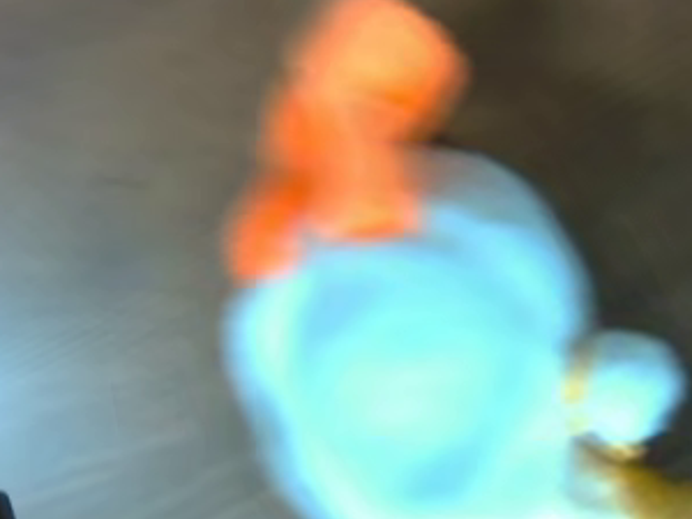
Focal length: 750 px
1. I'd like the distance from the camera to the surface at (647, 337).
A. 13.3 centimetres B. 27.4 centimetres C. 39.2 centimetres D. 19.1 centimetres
D
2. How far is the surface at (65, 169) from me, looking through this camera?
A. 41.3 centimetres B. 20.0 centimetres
B
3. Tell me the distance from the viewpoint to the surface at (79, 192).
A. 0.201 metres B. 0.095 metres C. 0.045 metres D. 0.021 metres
A
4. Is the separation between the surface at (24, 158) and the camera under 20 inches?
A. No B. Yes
B
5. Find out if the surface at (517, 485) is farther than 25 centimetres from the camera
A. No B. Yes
A
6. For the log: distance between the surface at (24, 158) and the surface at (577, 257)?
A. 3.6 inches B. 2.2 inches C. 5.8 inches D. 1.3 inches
C
